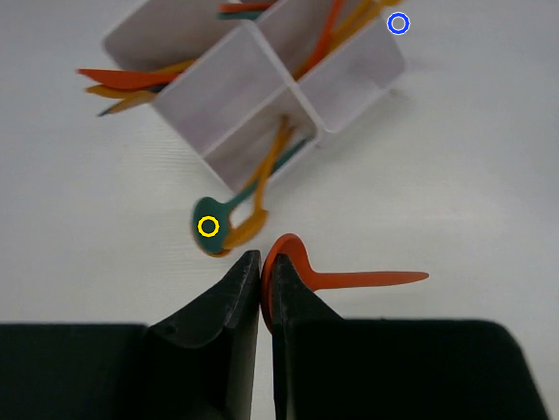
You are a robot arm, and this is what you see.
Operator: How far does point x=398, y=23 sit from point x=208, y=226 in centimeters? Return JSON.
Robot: {"value_cm": 29.8}
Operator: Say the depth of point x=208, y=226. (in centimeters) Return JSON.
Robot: {"value_cm": 27.1}
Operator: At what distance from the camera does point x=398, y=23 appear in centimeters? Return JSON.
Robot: {"value_cm": 39.2}
